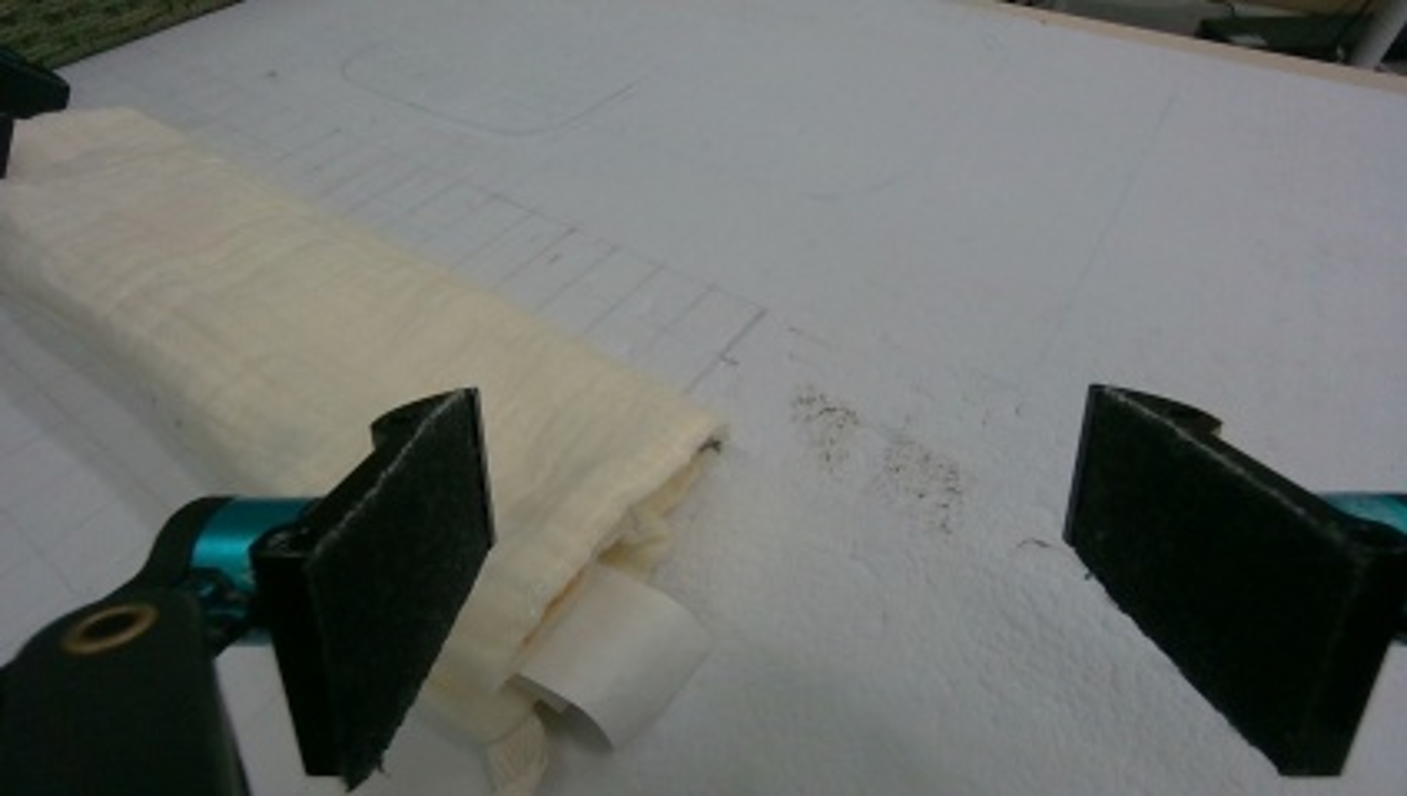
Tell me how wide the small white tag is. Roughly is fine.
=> Approx. 0.03 m.
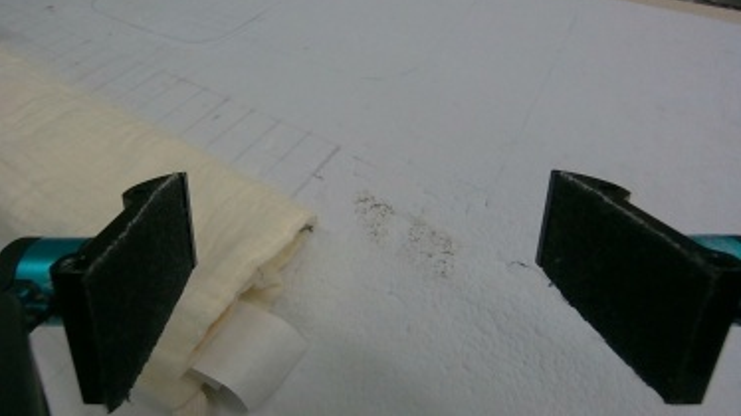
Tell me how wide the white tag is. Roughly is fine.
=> Approx. 0.03 m.
